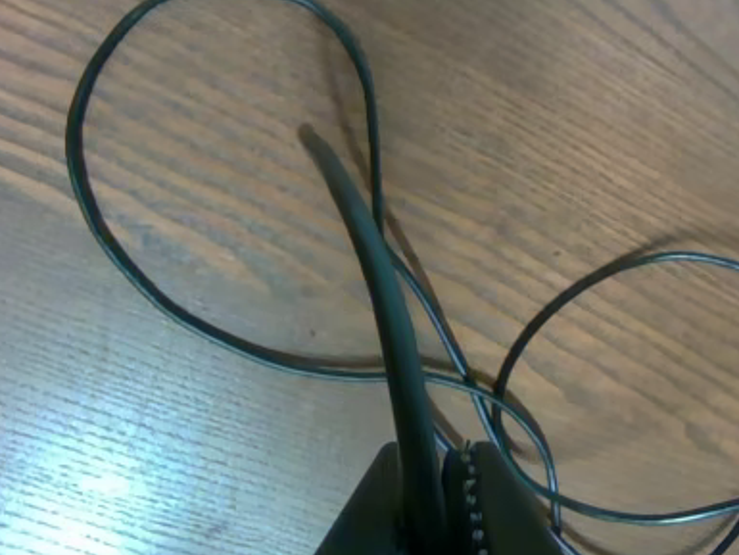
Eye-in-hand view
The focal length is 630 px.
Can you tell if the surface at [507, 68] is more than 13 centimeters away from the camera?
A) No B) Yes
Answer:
B) Yes
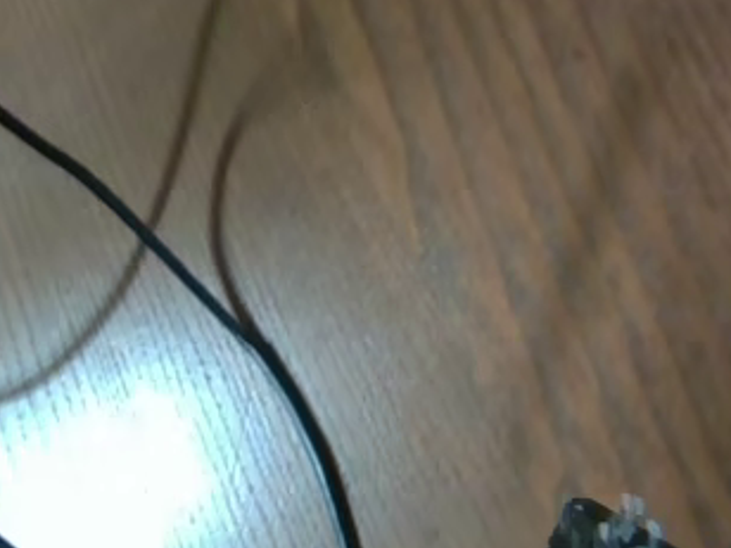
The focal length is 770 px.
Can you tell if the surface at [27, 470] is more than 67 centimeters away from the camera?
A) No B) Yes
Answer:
A) No
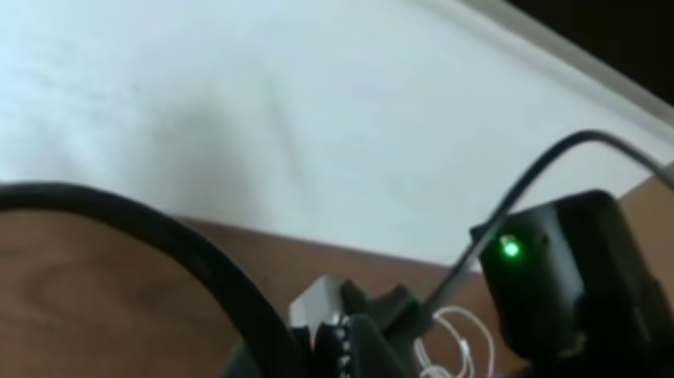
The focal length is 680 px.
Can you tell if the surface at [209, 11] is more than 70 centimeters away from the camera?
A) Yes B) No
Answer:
B) No
